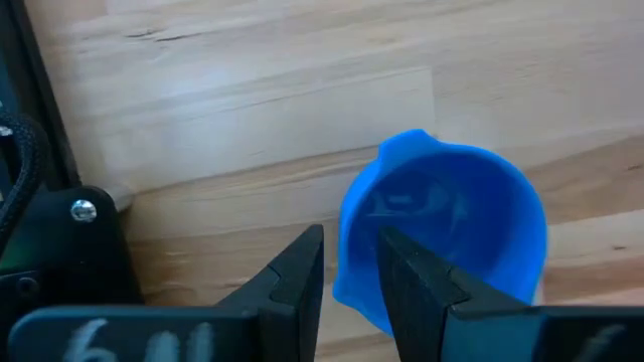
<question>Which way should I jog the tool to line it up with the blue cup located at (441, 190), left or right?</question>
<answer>Right, no doubt.</answer>
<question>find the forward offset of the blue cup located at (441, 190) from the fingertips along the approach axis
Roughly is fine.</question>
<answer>Approximately 4 cm.</answer>
